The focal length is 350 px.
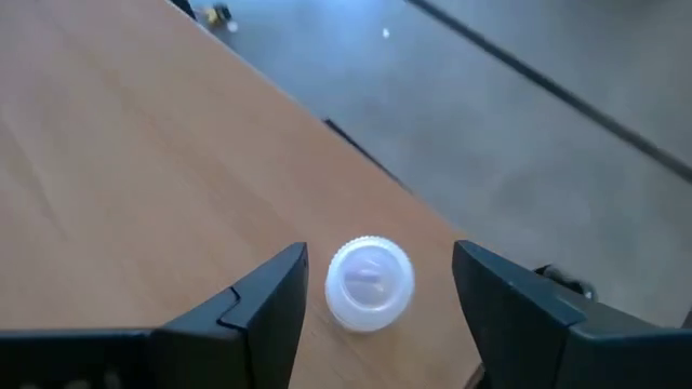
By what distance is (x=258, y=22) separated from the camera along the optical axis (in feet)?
5.236

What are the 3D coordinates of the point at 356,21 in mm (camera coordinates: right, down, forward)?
(15, -817, 1637)

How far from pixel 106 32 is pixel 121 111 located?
0.237ft

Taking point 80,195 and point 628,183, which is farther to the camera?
point 628,183

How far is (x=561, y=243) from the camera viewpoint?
1243mm

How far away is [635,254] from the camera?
48.81 inches

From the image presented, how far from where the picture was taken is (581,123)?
1.467m

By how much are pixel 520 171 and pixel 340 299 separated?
4.591 ft

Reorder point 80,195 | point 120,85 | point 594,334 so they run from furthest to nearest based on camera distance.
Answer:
point 120,85, point 80,195, point 594,334

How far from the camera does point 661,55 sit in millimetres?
1663

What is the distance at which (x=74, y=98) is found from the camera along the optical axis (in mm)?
220

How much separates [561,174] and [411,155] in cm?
59.5

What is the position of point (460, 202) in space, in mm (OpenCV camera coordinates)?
(394, 29, 1290)

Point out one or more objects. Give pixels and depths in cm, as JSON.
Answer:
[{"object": "pale ribbed cap", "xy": [369, 283], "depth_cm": 13.0}]

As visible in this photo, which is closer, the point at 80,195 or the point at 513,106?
the point at 80,195

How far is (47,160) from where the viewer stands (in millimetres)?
202

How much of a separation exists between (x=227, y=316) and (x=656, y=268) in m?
1.614

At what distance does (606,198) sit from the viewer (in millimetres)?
1329
